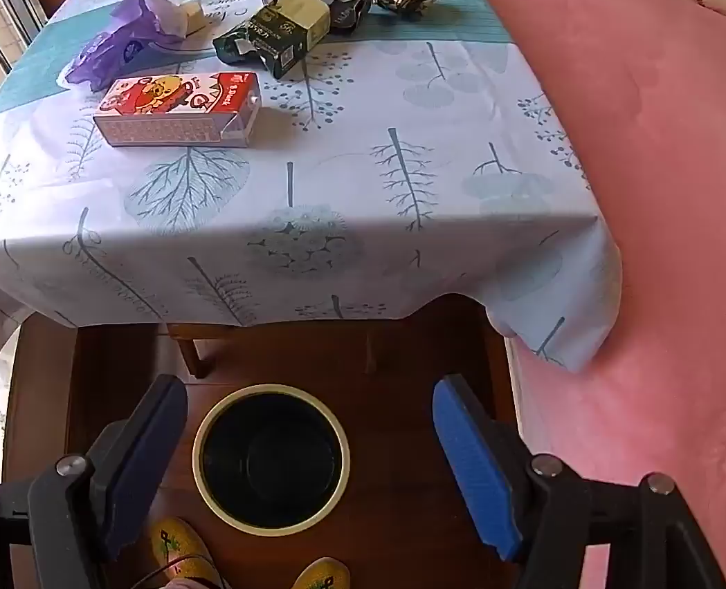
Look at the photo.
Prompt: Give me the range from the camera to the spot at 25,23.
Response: ~626 mm

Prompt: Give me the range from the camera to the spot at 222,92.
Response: ~282 mm

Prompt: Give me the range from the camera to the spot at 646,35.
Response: ~677 mm

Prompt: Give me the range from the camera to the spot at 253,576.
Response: ~708 mm

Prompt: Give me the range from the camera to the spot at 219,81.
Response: ~288 mm

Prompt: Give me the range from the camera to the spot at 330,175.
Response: ~295 mm

